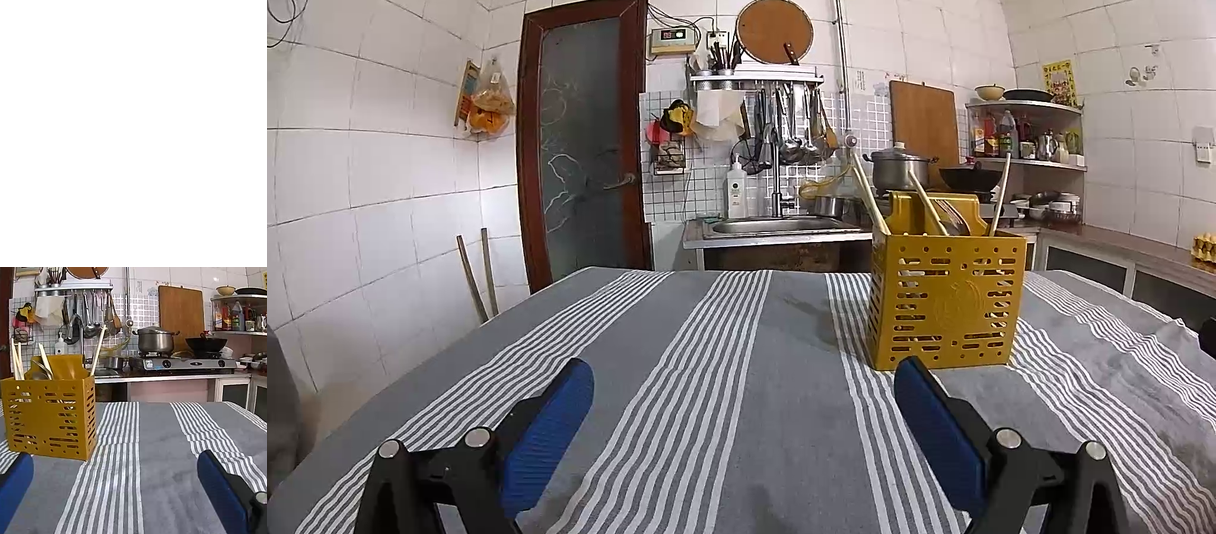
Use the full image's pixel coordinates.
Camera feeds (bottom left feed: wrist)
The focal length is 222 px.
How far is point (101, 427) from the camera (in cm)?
46.9
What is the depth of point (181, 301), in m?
1.72
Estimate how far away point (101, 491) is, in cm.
25.5
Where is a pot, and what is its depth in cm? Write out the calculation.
Position in the image: (155, 341)
Endpoints: (155, 352), (156, 326)
Span in pixels = sqrt((156 - 155)^2 + (352 - 326)^2) = 26 px
Real span: about 16.8 cm
Depth = focal length * real span / span in pixels = 222 * 16.8 / 26 = 143.4 cm
